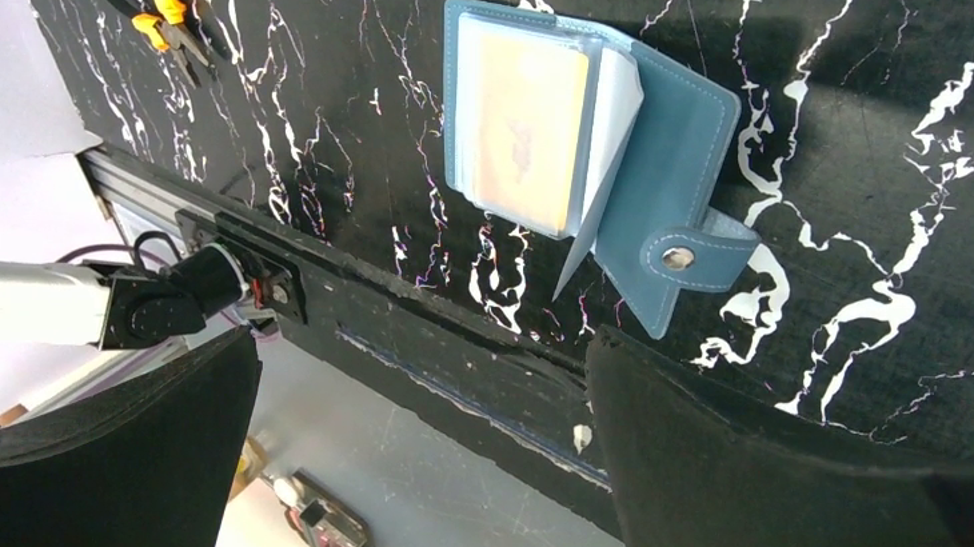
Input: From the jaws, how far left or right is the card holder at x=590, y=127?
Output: My estimate is 0.073 m right.
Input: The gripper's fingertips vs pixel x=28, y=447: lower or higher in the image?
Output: In the image, the gripper's fingertips appear higher than pixel x=28, y=447.
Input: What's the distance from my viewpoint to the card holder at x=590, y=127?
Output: Roughly 0.247 m.
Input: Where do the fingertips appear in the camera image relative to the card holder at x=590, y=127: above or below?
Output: In the camera image, the fingertips are below the card holder at x=590, y=127.
